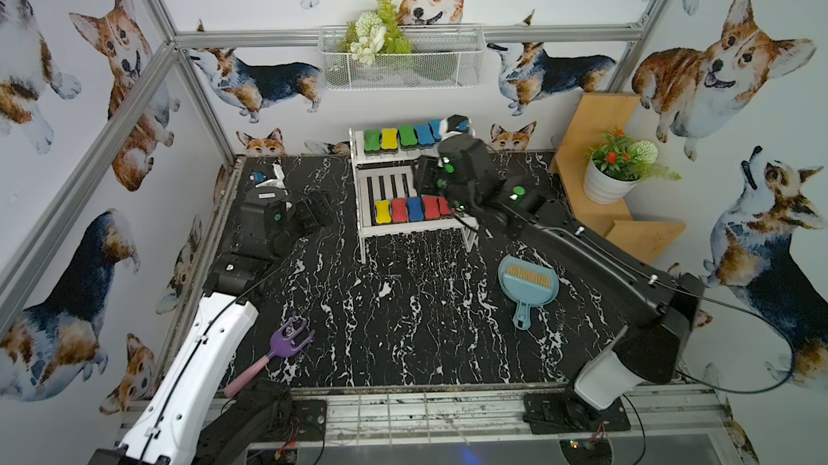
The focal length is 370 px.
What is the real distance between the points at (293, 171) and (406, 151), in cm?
49.4
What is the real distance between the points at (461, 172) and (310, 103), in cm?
71.2
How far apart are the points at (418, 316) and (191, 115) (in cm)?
84.1
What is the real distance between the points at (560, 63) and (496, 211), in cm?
72.6
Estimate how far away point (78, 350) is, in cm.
64.9
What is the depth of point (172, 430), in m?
0.389
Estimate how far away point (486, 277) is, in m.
0.959
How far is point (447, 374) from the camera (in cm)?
81.3
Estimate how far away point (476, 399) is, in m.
0.790
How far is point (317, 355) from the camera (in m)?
0.836
